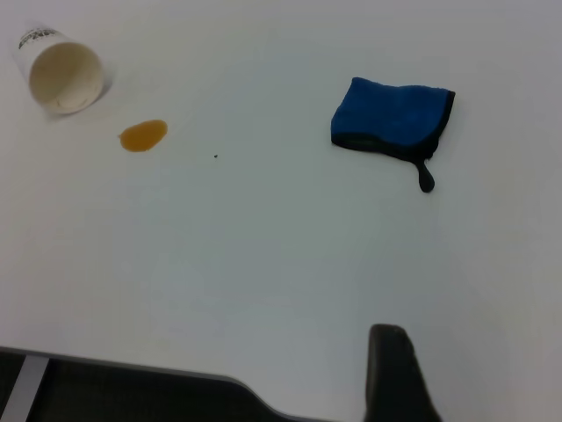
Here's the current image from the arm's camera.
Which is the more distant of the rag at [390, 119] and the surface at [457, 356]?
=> rag at [390, 119]
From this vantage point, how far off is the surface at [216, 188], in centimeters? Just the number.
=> 58.0
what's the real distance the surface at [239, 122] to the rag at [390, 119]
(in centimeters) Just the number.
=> 17.3
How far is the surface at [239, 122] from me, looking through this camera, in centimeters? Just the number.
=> 62.9
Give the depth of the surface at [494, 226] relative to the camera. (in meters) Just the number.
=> 0.529
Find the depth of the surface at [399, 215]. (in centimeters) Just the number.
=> 54.4
